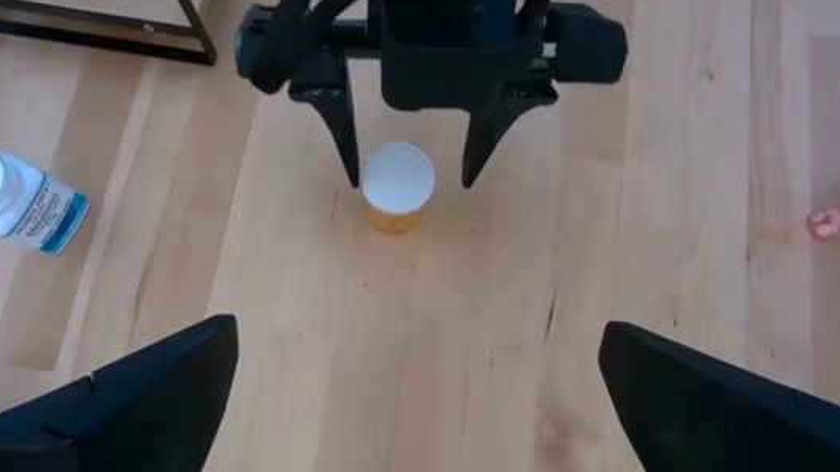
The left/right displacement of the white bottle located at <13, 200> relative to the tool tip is 228 mm left.
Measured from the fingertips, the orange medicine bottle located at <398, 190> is 208 mm away.
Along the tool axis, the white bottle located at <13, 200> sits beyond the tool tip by 201 mm.
